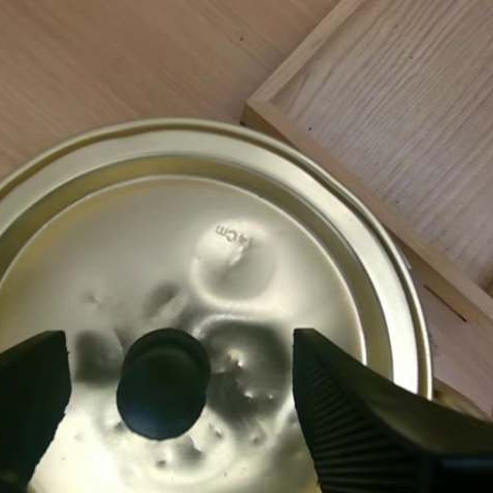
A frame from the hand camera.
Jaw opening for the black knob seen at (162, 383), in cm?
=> I'd estimate 2.3 cm.
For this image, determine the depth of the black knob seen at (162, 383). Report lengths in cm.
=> Around 10.1 cm.
